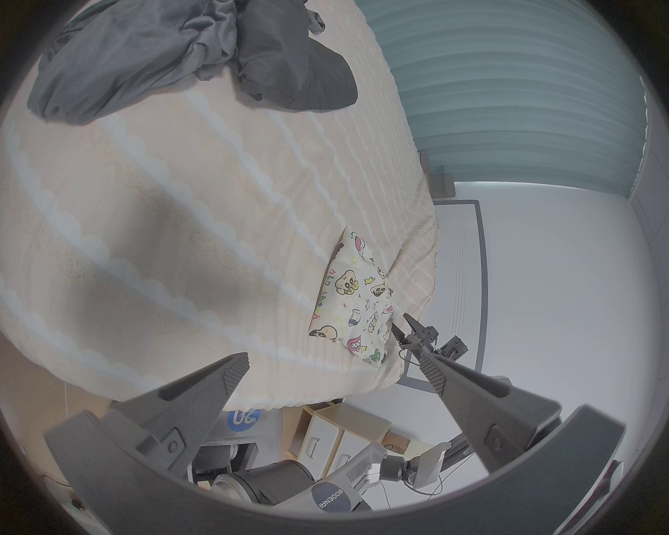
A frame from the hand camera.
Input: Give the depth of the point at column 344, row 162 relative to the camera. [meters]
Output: About 0.317 meters
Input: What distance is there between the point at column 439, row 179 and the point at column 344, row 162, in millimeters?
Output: About 1632 millimeters
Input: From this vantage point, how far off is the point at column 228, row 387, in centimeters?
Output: About 7.0 centimeters
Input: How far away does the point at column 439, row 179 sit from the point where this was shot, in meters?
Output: About 1.457 meters
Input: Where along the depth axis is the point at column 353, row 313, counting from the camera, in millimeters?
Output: About 283 millimeters
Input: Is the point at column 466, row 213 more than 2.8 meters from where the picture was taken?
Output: No
